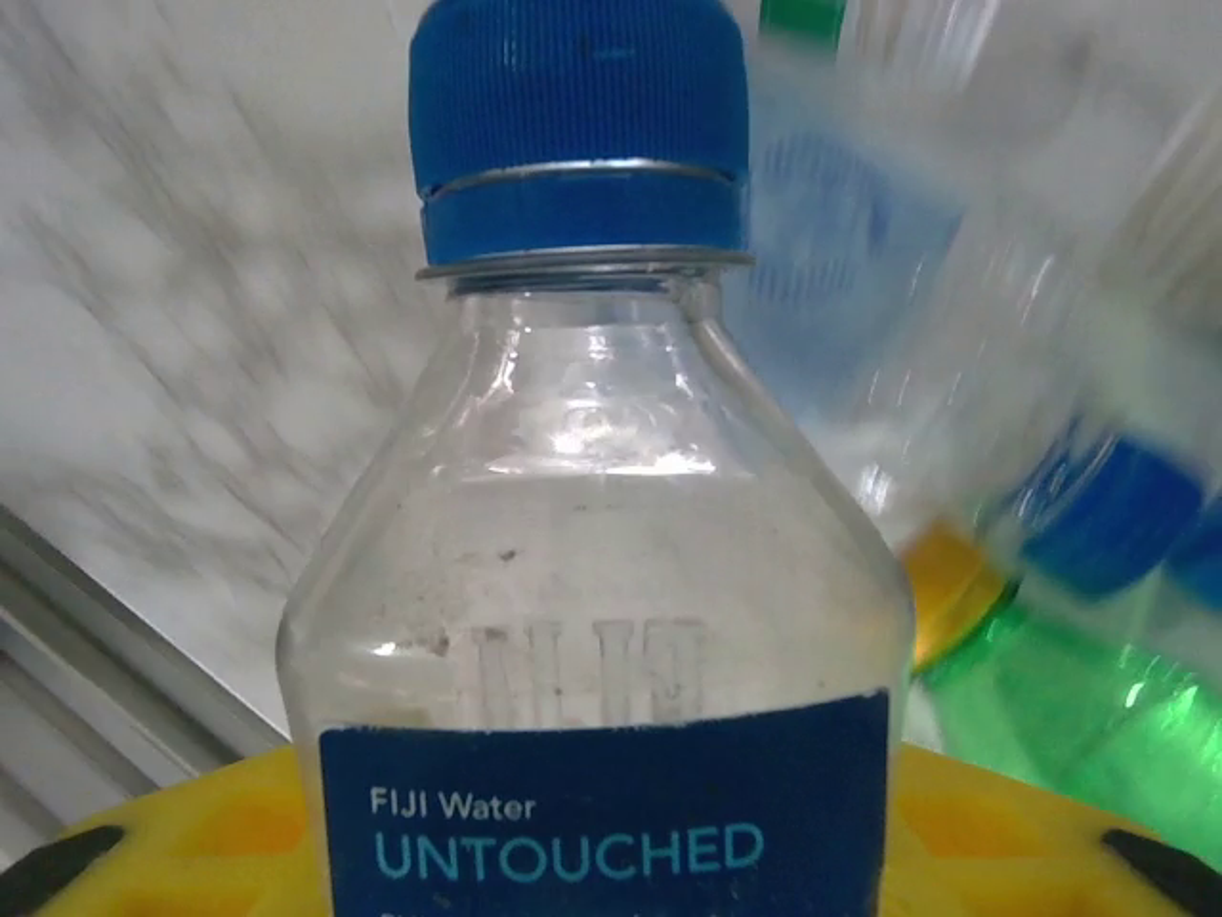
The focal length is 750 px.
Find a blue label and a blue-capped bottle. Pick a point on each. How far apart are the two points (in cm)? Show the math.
Blue label: at (753, 816), depth: about 5.2 cm
Blue-capped bottle: at (596, 635), depth: about 5.7 cm
Gap across the image: about 1.6 cm
Depth gap = 5.7 - 5.2 = 0.5 cm
Total distance = sqrt(gap across the image^2 + depth gap^2) = sqrt(1.6^2 + 0.5^2) = 1.7 cm
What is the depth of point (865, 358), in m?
0.19
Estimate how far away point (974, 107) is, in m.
0.19
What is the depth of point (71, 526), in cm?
24.3
